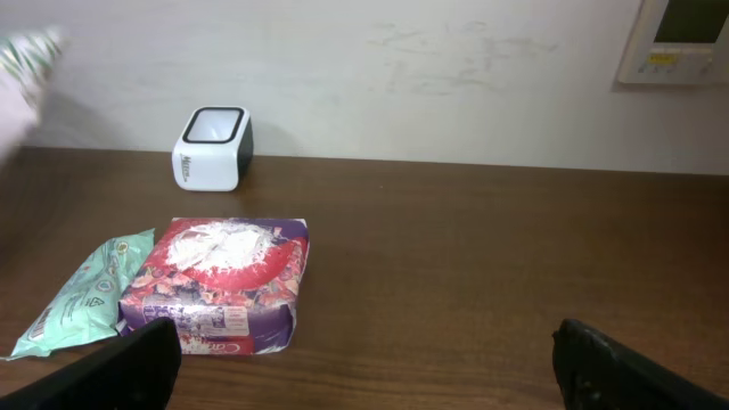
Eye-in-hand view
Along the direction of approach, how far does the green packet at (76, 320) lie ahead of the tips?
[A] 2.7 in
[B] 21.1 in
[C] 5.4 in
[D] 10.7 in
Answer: C
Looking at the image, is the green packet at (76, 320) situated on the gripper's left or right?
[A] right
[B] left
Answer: B
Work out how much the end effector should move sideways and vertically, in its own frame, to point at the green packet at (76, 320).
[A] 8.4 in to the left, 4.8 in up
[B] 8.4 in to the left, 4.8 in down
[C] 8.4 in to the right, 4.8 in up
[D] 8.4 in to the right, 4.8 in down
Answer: B
